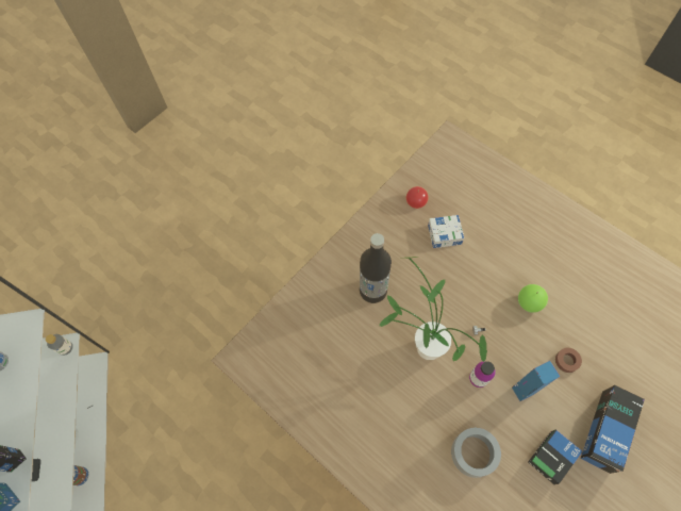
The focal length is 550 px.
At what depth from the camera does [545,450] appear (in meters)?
1.276

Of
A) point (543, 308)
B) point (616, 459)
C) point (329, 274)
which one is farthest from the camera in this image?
point (329, 274)

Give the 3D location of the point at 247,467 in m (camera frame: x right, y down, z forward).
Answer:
(-0.346, 0.788, 2.055)

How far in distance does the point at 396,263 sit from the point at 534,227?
16.21 inches

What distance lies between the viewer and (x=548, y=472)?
1256 mm

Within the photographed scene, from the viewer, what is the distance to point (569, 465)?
1.261 m

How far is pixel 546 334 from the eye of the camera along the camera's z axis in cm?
143.6

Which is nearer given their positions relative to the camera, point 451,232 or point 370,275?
point 370,275

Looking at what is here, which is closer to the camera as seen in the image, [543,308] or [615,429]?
[615,429]

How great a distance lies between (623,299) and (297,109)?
1.837 meters

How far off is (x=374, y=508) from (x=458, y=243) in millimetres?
717

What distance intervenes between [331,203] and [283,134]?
0.463 meters

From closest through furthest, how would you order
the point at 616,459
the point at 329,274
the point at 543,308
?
1. the point at 616,459
2. the point at 543,308
3. the point at 329,274

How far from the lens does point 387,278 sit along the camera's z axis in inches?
54.09

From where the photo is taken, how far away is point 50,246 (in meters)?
2.476

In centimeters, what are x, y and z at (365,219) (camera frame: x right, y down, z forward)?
(7.2, -10.3, 159.5)

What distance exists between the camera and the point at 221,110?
278.9 centimetres

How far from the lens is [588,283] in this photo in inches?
58.83

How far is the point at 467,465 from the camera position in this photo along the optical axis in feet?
4.129

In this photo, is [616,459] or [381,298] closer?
[616,459]

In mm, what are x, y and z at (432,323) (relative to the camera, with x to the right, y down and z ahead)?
(221, 162, 1327)

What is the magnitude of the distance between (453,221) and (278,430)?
110.0 centimetres

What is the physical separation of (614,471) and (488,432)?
28.8cm
